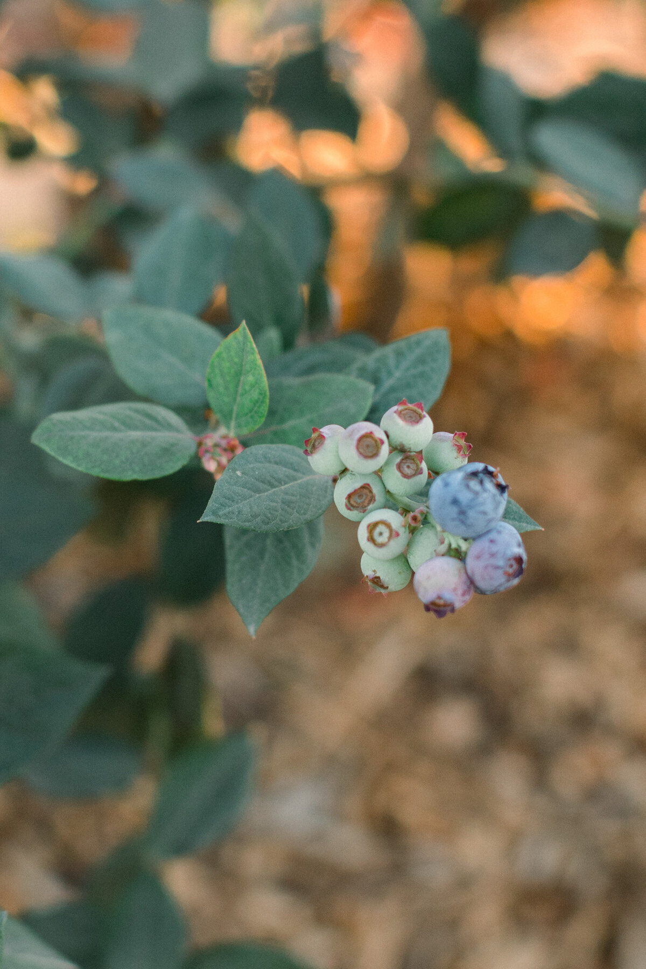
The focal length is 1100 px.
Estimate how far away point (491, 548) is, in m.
0.191
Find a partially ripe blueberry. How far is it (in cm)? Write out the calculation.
Location: (468, 499)
Edges: (432, 514), (504, 483)
Apparent span = √((504 - 432)² + (514 - 483)²) = 78 px
Real span ≈ 1.4 cm
Depth = focal length × real span / apparent span = 1100 × 1.4 / 78 = 19.7 cm
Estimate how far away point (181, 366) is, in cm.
24.6
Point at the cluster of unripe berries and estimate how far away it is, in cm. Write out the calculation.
Location: (418, 508)
Edges: (338, 426), (501, 590)
Apparent span = √((501 - 338)² + (590 - 426)²) = 231 px
Real span ≈ 4.2 cm
Depth = focal length × real span / apparent span = 1100 × 4.2 / 231 = 20.0 cm
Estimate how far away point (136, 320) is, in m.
0.248
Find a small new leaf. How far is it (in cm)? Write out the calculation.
Location: (117, 440)
Edges: (34, 434), (195, 446)
Apparent span = √((195 - 34)² + (446 - 434)²) = 161 px
Real span ≈ 3.2 cm
Depth = focal length × real span / apparent span = 1100 × 3.2 / 161 = 21.9 cm
